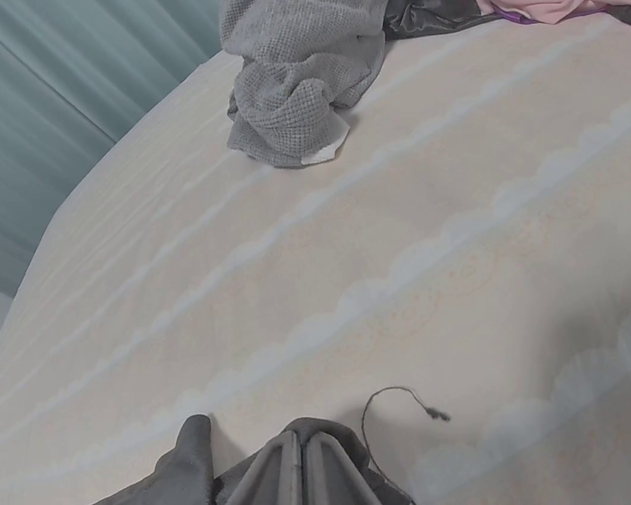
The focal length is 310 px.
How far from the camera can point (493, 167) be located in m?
0.143

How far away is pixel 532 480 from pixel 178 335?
199mm

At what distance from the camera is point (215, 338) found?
0.560 ft

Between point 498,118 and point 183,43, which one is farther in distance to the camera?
point 183,43

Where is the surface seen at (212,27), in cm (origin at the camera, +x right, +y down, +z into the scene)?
(-40.9, -93.9, 109.0)

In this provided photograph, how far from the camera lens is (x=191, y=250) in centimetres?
23.9

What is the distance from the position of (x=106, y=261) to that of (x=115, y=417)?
0.238m

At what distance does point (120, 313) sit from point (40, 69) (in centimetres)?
156.4

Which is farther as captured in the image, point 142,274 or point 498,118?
point 142,274

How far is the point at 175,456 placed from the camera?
0.123 meters

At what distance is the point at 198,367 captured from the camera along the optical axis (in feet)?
0.538

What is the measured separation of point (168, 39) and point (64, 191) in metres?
0.997

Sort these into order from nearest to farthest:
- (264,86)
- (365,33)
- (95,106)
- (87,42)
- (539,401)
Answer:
(539,401), (264,86), (365,33), (87,42), (95,106)

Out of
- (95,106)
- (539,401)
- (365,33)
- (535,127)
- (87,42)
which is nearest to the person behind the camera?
(539,401)

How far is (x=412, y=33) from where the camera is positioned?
10.30 inches

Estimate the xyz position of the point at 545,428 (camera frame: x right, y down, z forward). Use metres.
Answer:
(0.075, 0.054, 0.077)

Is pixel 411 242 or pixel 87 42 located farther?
pixel 87 42

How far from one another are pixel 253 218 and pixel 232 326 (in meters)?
0.081

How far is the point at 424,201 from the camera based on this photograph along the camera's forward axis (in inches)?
5.99

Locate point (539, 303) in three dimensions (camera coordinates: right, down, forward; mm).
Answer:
(83, 17, 100)

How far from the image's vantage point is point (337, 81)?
0.230 meters

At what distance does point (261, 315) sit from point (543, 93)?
0.690 feet

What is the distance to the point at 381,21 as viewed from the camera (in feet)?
0.832
